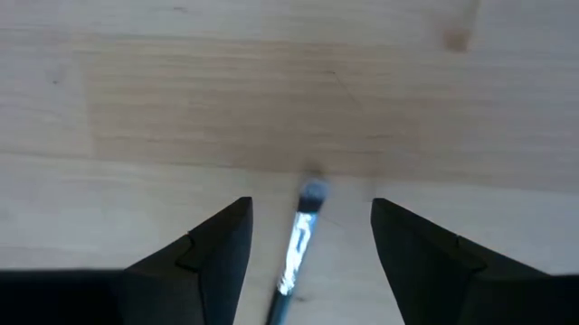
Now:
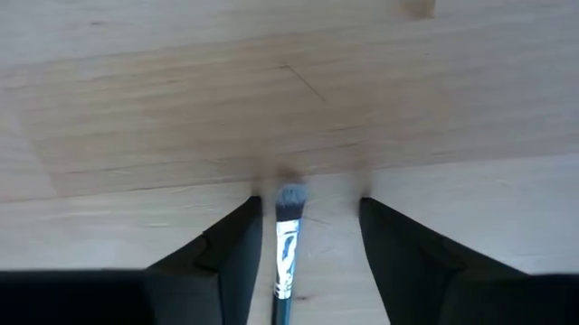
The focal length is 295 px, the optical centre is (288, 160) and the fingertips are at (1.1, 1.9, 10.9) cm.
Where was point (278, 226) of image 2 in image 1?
[296, 217]
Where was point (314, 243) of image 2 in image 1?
[324, 241]
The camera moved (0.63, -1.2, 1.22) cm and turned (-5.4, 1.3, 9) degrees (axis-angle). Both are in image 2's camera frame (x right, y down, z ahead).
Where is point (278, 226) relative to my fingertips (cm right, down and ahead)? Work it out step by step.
Same point in image 1: (296, 217)
Lens distortion: small
Corrected for the turn = (296, 217) rotated by (5.4, -1.3, -9) degrees = (296, 187)
Shift in y = 187 - 226 = -39 px
Pixels from centre = 187 - 160 = 27 px
Depth = (focal length * move down - pixels from centre * move ahead) / shift = (295 * (-1.2) - 27 * 1.22) / (-39) = (-354 - 32.94) / (-39) = -386.94 / (-39) = 9.9 cm
Right of the camera = (x - centre x) * depth / focal length = (278 - 288) * 9.9 / 295 = -0.3 cm
Down from the camera = (y - centre y) * depth / focal length = (226 - 160) * 9.9 / 295 = 2.2 cm
From the fingertips = (right, down, depth) - fingertips = (-0.3, 2.2, 9.9) - (1.1, 1.9, 10.9) = (-1.4, 0.3, -1.0) cm
Between the fingers? yes
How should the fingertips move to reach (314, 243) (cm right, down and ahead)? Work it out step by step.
Same point in image 1: (324, 241)
Lens distortion: small
Corrected for the turn = (324, 241) rotated by (5.4, -1.3, -9) degrees = (326, 206)
Shift in y = 206 - 243 = -37 px
Pixels from centre = 206 - 160 = 46 px
Depth = (focal length * move down - pixels from centre * move ahead) / shift = (295 * (-1.2) - 46 * 1.22) / (-37) = (-354 - 56.12) / (-37) = -410.12 / (-37) = 11.1 cm
Right of the camera = (x - centre x) * depth / focal length = (314 - 288) * 11.1 / 295 = 1.0 cm
Down from the camera = (y - centre y) * depth / focal length = (243 - 160) * 11.1 / 295 = 3.1 cm
From the fingertips = (right, down, depth) - fingertips = (1.0, 3.1, 11.1) - (1.1, 1.9, 10.9) = (-0.1, 1.2, 0.2) cm
Between the fingers? maybe
